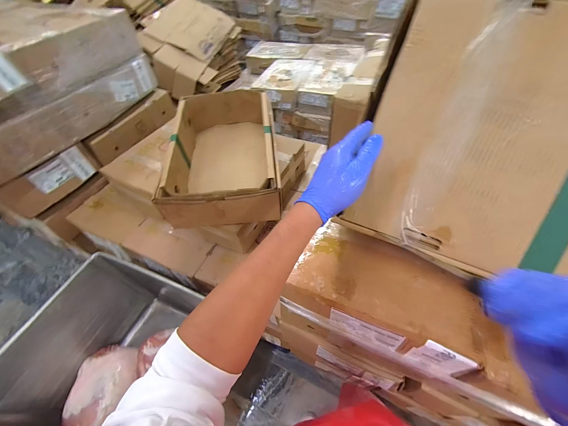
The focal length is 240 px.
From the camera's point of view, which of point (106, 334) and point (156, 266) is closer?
point (156, 266)

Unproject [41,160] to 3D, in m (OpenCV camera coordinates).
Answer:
(-1.009, -0.219, 1.016)

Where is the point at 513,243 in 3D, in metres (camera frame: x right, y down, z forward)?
(0.330, 0.043, 0.350)

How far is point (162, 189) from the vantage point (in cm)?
78.1

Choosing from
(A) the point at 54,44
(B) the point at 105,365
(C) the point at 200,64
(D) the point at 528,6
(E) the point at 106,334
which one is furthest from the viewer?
(C) the point at 200,64

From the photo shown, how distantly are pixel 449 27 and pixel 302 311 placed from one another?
58.8cm

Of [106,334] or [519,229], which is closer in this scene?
[519,229]

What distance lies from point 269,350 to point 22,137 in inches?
59.07

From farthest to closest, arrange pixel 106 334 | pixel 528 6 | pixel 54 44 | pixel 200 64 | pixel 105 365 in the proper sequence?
pixel 200 64 > pixel 106 334 > pixel 105 365 > pixel 54 44 > pixel 528 6

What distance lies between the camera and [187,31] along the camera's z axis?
1.851m

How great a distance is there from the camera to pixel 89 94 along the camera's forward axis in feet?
3.611

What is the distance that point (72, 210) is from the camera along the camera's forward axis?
121.9 centimetres

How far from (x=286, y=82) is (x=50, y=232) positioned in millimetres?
1779

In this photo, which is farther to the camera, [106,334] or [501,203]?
[106,334]

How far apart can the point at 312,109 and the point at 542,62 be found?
166.7cm

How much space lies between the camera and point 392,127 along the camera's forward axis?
393mm

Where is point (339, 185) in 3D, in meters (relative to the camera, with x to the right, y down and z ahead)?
(0.069, -0.035, 0.303)

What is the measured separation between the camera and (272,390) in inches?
49.63

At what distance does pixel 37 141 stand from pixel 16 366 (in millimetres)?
851

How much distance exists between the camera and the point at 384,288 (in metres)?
0.484

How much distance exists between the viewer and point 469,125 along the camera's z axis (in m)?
0.358

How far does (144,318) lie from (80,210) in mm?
670

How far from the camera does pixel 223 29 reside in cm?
196.4
